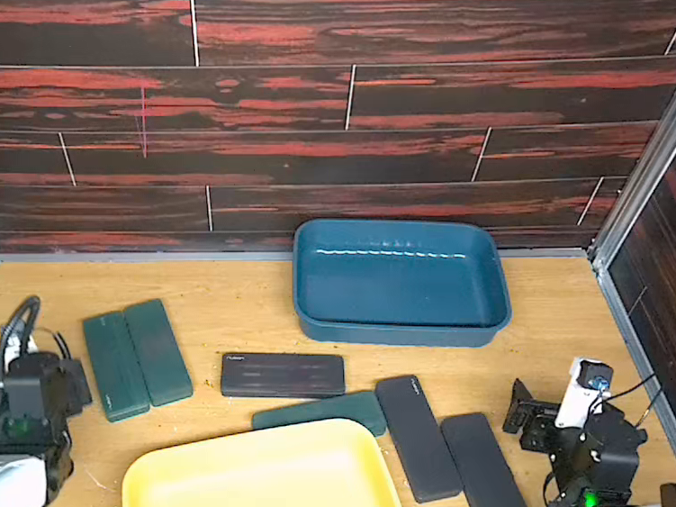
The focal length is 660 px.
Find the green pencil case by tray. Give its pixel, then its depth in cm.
(365, 405), 102.9 cm
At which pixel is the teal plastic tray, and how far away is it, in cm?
(414, 285), 116.6 cm
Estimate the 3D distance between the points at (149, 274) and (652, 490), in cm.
87.0
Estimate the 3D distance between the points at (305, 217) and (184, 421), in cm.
43.7
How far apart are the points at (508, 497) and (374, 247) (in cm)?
50.8
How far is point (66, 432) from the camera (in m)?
0.76
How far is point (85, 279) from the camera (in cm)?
120.3
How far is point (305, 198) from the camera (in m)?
1.16
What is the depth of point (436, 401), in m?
1.04
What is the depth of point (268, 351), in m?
1.09
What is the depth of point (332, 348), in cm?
109.9
